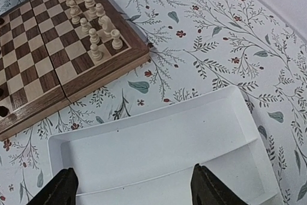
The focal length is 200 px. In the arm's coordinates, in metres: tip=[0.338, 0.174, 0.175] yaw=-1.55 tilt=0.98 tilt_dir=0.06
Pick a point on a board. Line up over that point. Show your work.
Board: pixel (40, 76)
Spot straight below the gripper: (141, 181)
Error right in the picture ≈ -0.153 m
Error up in the picture ≈ 0.151 m
Picture right, in the arm's axes = (cos(yaw), sin(yaw)) = (cos(-1.55), sin(-1.55)) = (0.021, -1.000)
Picture up, in the arm's axes = (-sin(yaw), cos(yaw)) = (1.000, 0.021)
Move = error right · picture right + error up · picture up = -0.153 · (0.021, -1.000) + 0.151 · (1.000, 0.021) = (0.148, 0.156) m
Target = tip + move = (0.338, 0.174) + (0.148, 0.156) = (0.486, 0.330) m
Distance to move = √(0.148² + 0.156²) = 0.215 m
Lined up before the move (within 0.02 m)? 0.215 ≥ 0.02, so no
